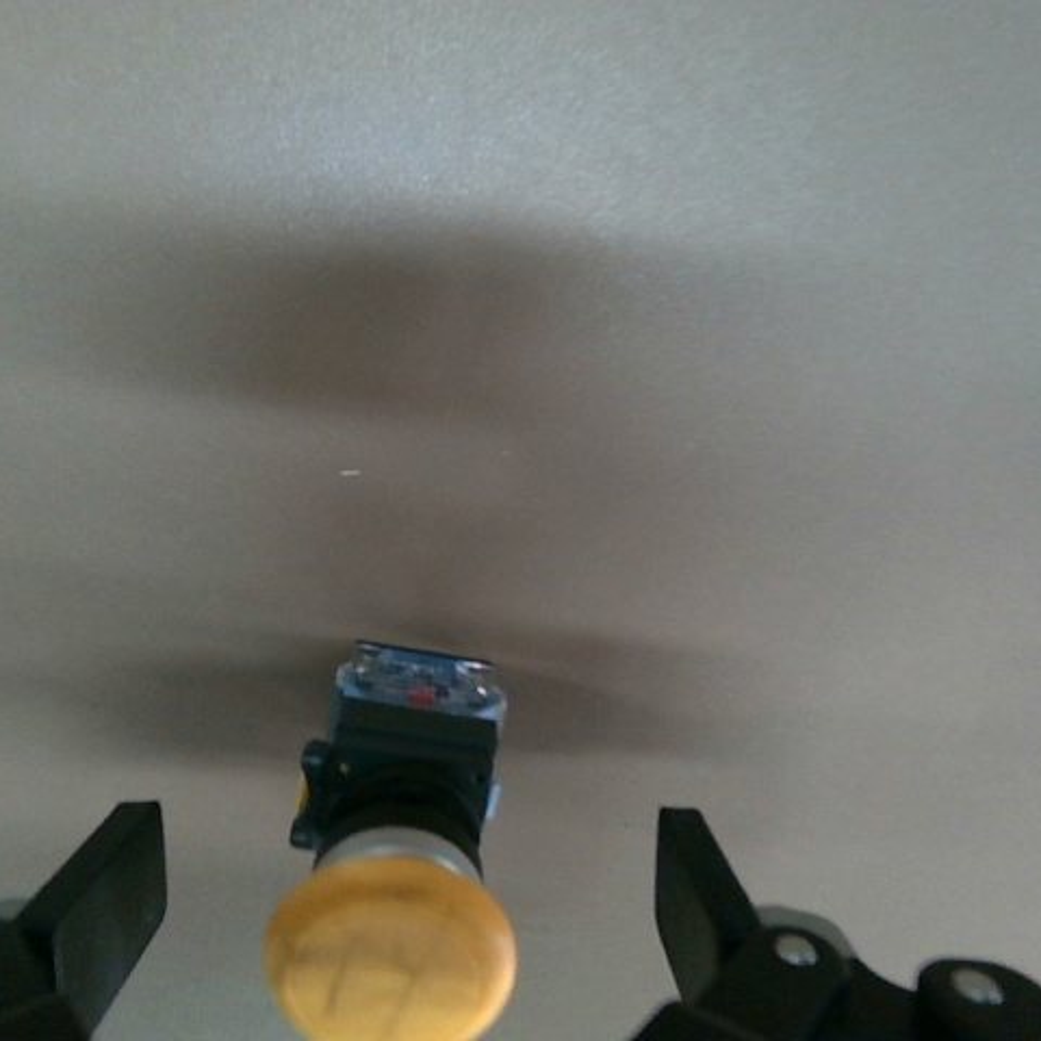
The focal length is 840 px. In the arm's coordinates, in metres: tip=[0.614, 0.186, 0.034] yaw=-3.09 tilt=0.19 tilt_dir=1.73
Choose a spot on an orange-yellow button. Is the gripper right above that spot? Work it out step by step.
Orange-yellow button: pixel (389, 948)
Spot straight below the gripper: (418, 829)
Offset right in the image ≈ -0.003 m
Offset up in the image ≈ 0.011 m (measured in the arm's xy plane; from this camera angle, the point appears below the landing spot)
Image right, in the arm's axes = (cos(yaw), sin(yaw)) = (cos(-3.09), sin(-3.09)) = (-0.999, -0.052)
Image up, in the arm's axes = (-sin(yaw), cos(yaw)) = (0.052, -0.999)
Move = offset right × image right + offset up × image up = -0.003 × (-0.999, -0.052) + 0.011 × (0.052, -0.999) = (0.004, -0.011) m
Target = tip + move = (0.614, 0.186) + (0.004, -0.011) = (0.618, 0.175) m
Distance to move = √(0.004² + (-0.011)²) = 0.012 m
Lined up (within 0.02 m)? 0.012 < 0.02, so yes
